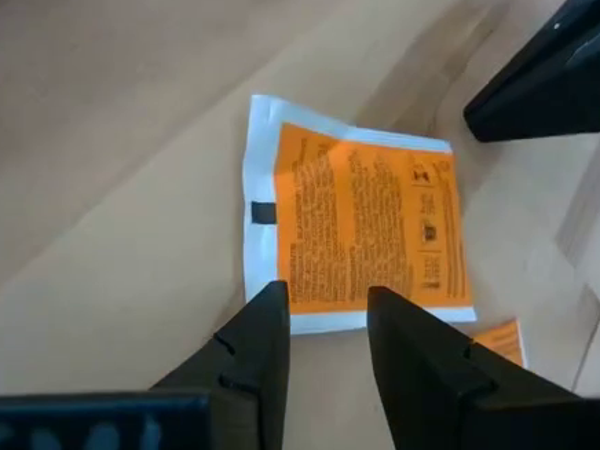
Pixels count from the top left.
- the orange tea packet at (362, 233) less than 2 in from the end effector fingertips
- yes
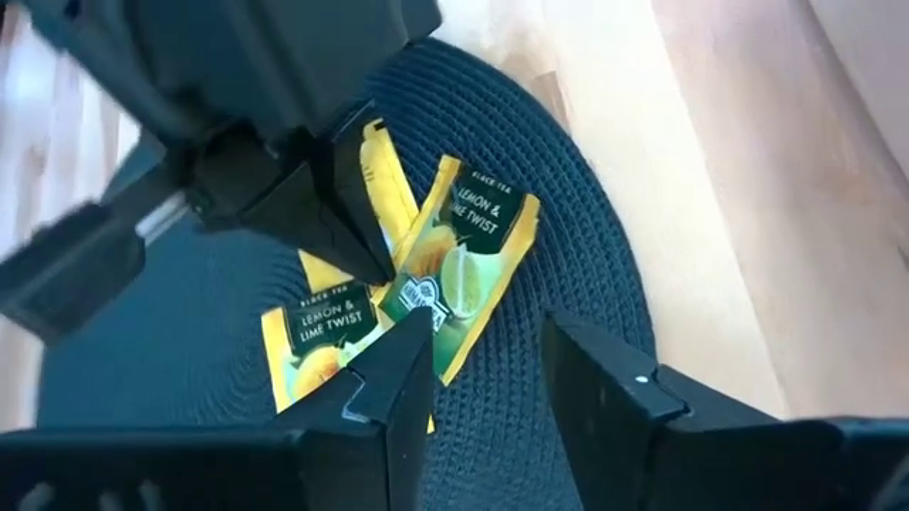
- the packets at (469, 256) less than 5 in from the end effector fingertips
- yes
